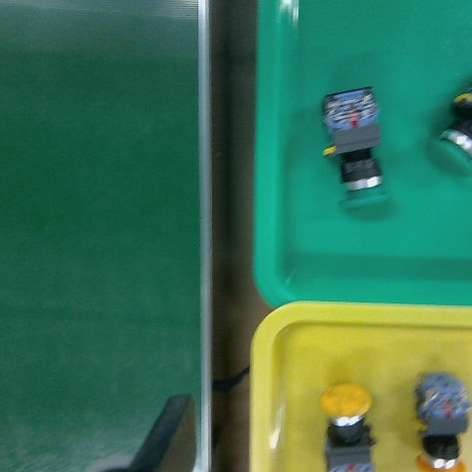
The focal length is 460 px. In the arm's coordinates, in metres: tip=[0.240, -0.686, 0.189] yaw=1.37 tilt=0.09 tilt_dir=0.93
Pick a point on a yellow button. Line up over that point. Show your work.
Yellow button: at (346, 401)
Where the gripper would land: (297, 287)
Offset right in the image ≈ 0.035 m
Offset up in the image ≈ -0.089 m
Image right, in the arm's axes = (cos(yaw), sin(yaw)) = (cos(1.37), sin(1.37)) = (0.199, 0.980)
Image up, in the arm's axes = (-sin(yaw), cos(yaw)) = (-0.980, 0.199)
Move = offset right × image right + offset up × image up = 0.035 × (0.199, 0.980) + (-0.089) × (-0.980, 0.199) = (0.094, 0.017) m
Goal = tip + move = (0.240, -0.686) + (0.094, 0.017) = (0.334, -0.669) m
Length of the move = √(0.094² + 0.017²) = 0.096 m
Lined up before the move (within 0.02 m)? 0.096 ≥ 0.02, so no
